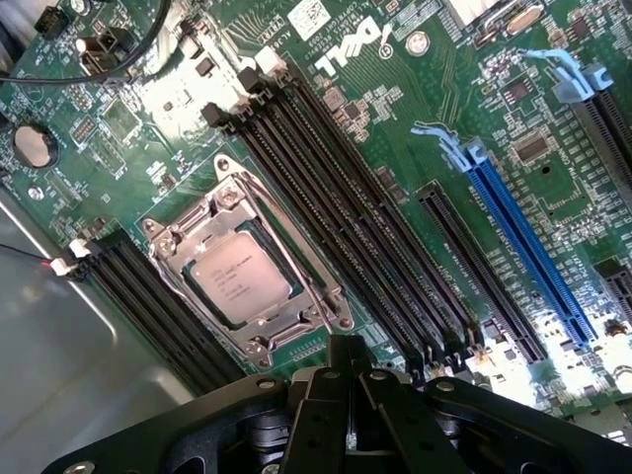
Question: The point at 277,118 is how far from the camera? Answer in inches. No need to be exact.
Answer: 6 inches

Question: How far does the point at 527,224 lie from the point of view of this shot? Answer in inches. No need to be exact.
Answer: 6 inches

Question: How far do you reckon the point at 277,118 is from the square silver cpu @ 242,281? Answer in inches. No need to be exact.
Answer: 3 inches

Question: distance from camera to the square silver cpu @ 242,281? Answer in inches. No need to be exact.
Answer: 7 inches

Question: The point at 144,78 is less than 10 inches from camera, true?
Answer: yes

